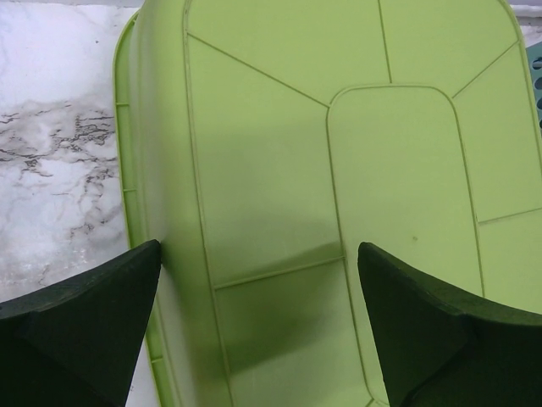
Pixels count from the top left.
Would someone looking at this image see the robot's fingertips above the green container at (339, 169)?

no

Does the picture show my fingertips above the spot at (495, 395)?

yes

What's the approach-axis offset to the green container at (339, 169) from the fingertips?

approximately 33 millimeters

